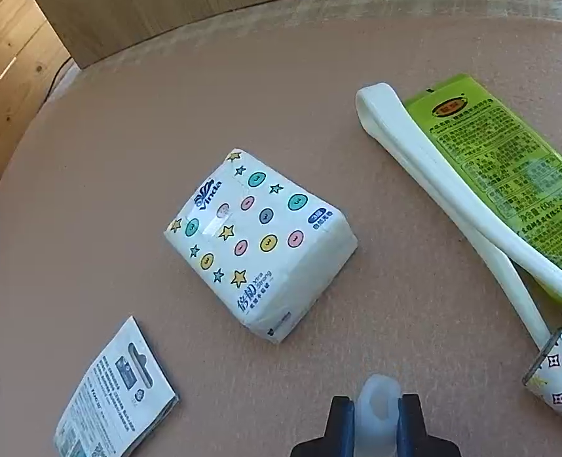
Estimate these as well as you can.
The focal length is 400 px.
Camera distance of the spot at pixel (314, 311)? (in cm) Roughly is fine. Don't use digits.
sixteen centimetres
Let me know the depth of the spot at pixel (135, 8). (in cm) Roughly is fine. Don't use digits.
thirty-seven centimetres
Range to the spot at pixel (107, 420)? (in cm) Roughly is fine. Don't use digits.
eighteen centimetres
What's the length of the vector from the spot at pixel (107, 420) to the spot at pixel (418, 117)? (in cm) Roughly is fine. Don't use digits.
twenty-one centimetres
how far is it the spot at pixel (135, 8) to the spot at pixel (488, 78)
(in cm) Roughly is fine. Don't use digits.
thirty-seven centimetres
Need the closer of the spot at pixel (80, 91) and the spot at pixel (488, 78) to the camera.
the spot at pixel (488, 78)
Quick one: depth of the spot at pixel (421, 315)? (in cm) Roughly is fine. Don't use digits.
fourteen centimetres
What's the depth to the spot at pixel (418, 117)? (in cm) Roughly is fine. Don't use digits.
seventeen centimetres
